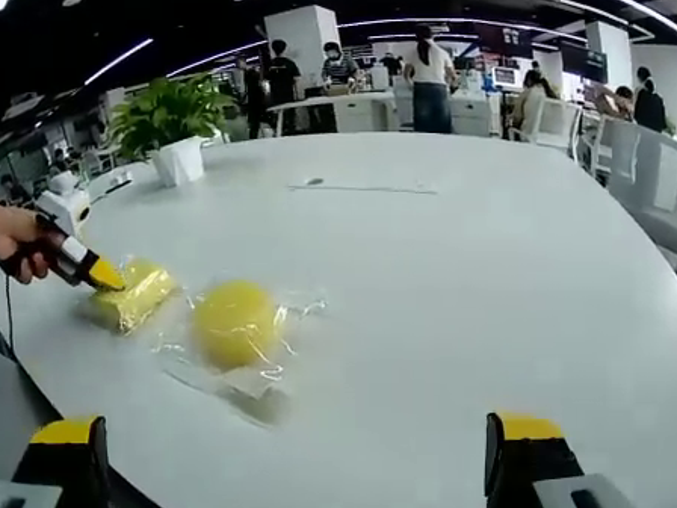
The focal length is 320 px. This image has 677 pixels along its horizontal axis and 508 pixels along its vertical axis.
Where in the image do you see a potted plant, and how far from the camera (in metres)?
(170, 117), 0.697 metres

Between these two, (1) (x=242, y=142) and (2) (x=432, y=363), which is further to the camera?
(1) (x=242, y=142)

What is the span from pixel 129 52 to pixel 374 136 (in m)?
5.296

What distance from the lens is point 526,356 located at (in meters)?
0.234

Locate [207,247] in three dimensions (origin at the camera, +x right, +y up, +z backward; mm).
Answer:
(-200, 13, -463)

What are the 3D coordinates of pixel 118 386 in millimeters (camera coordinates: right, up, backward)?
(-205, -123, -228)

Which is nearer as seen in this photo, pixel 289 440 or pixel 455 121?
pixel 289 440

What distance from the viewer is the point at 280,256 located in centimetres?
41.6

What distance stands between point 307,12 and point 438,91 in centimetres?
325.7

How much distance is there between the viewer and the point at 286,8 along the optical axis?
4.004 metres

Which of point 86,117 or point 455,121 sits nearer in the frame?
point 455,121

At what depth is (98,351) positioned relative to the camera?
0.269m

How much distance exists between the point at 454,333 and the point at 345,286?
5.05 inches

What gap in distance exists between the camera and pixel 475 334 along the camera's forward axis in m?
0.264

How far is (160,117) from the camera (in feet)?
2.174

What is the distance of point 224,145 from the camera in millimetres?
1440

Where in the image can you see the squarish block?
[135,295]

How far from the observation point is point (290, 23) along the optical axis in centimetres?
414.7

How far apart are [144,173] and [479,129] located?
2.782 m

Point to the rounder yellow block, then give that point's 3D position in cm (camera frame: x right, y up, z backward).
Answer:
(238, 324), at (-8.2, -5.7, -24.8)
